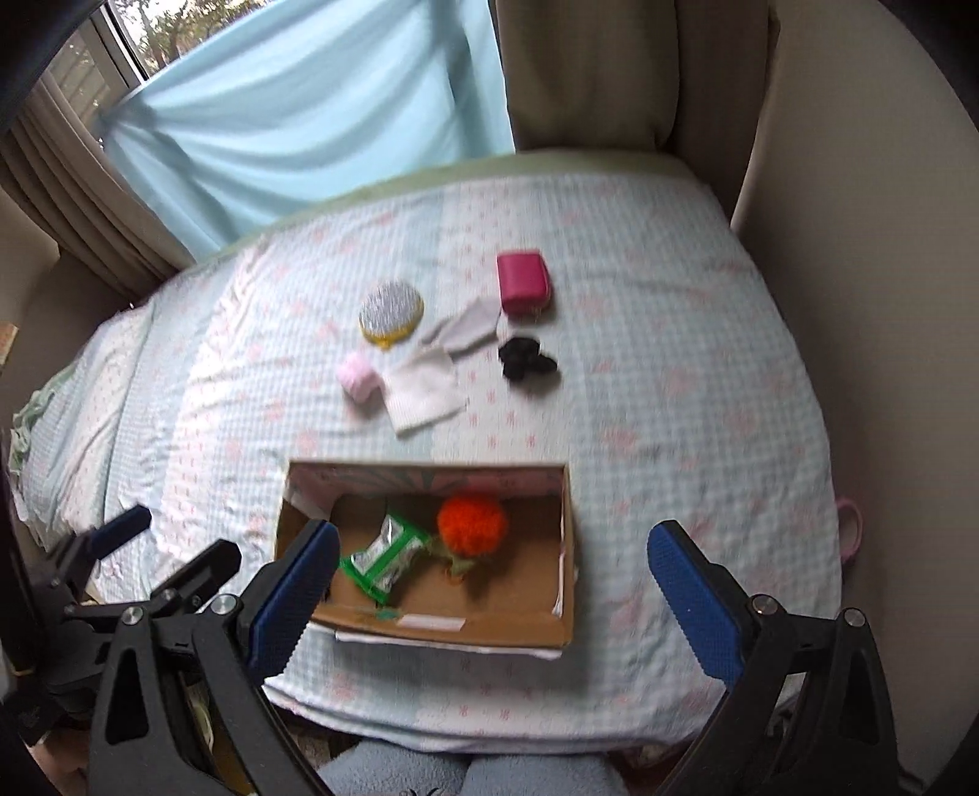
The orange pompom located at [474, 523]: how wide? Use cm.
7.2 centimeters
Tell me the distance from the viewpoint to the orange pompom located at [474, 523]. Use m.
0.360 meters
